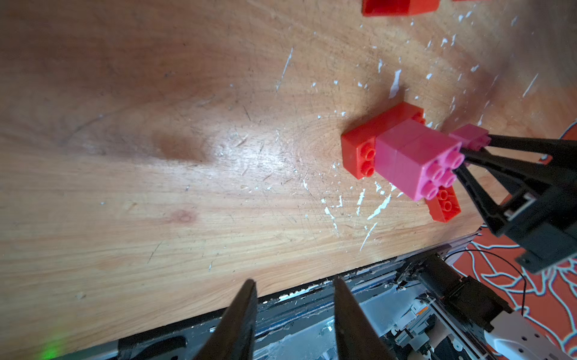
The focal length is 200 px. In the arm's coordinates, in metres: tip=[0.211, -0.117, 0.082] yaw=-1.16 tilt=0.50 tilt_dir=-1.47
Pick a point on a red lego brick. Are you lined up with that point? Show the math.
Red lego brick: pixel (443, 206)
Where the gripper would land: (248, 199)
Error right in the picture: about 0.247 m
Error up in the picture: about -0.094 m
Picture right, in the arm's axes = (cos(yaw), sin(yaw)) = (cos(-1.16), sin(-1.16)) = (0.399, -0.917)
Picture up, in the arm's axes = (-sin(yaw), cos(yaw)) = (0.917, 0.399)
Move = error right * picture right + error up * picture up = 0.247 * (0.399, -0.917) + (-0.094) * (0.917, 0.399) = (0.012, -0.264) m
New position = tip + move = (0.211, -0.117) + (0.012, -0.264) = (0.223, -0.381) m
Distance to move = sqrt(0.012^2 + (-0.264)^2) = 0.264 m
Lined up (within 0.02 m)? 0.264 >= 0.02, so no
